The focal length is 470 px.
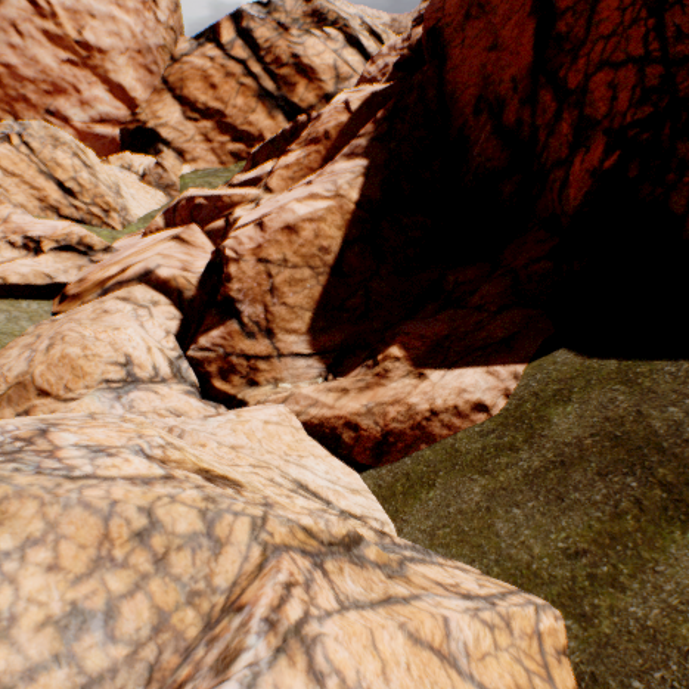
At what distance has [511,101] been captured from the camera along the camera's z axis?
15436 millimetres

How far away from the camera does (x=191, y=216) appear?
2121 centimetres

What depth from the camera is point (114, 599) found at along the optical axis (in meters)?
3.87

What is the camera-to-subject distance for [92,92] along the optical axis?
117ft

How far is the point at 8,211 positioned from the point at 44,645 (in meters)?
23.1

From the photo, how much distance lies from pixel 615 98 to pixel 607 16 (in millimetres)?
2265

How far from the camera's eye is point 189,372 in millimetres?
13209

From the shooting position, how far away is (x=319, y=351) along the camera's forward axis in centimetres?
1370

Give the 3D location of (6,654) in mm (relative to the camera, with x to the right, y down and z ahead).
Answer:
(-2433, 2242, 3301)

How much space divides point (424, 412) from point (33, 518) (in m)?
7.96

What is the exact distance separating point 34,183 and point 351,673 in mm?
27218

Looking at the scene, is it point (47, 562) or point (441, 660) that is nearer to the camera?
point (47, 562)

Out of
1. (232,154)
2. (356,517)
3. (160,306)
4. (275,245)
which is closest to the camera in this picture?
(356,517)

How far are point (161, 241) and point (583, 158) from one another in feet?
49.6

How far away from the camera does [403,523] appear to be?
29.8 ft

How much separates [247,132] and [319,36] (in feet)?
35.0

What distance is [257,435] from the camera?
9981 millimetres

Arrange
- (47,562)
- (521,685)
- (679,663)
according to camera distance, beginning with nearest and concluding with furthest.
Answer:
1. (47,562)
2. (521,685)
3. (679,663)

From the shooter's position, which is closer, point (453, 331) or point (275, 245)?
point (453, 331)

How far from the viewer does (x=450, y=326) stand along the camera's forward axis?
12138 millimetres

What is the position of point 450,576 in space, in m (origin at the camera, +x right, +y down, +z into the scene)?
(1.59, 3.47, 6.70)

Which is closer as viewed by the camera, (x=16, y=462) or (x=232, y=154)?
(x=16, y=462)

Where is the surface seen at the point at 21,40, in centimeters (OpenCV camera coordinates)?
(-2041, -1904, 3264)
